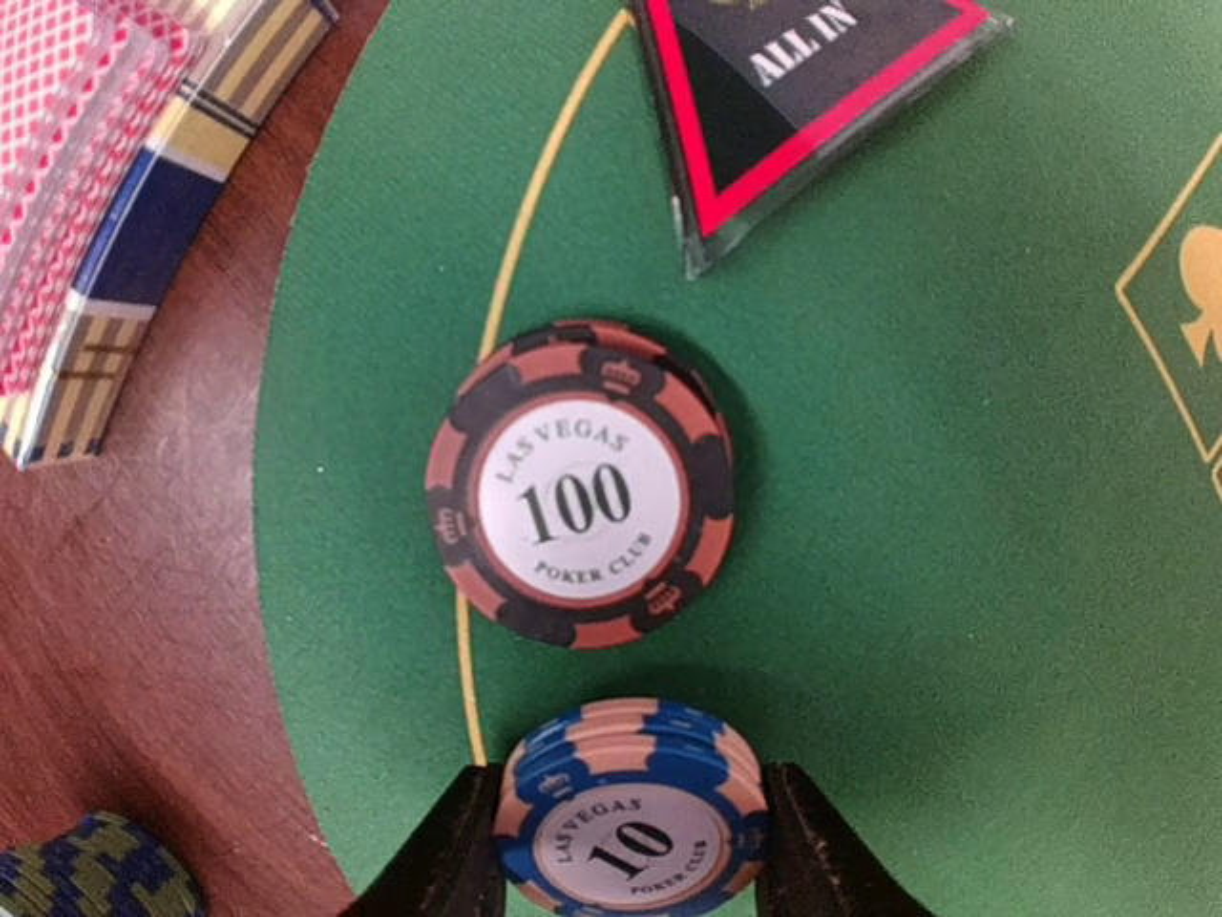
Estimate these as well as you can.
Operator: Is the width of the chip at pixel (579,482) above 100 mm? (Y/N)
Robot: N
Operator: What distance separates the chip at pixel (579,482) from the camera, in mm? Roughly is fine.
Robot: 81 mm
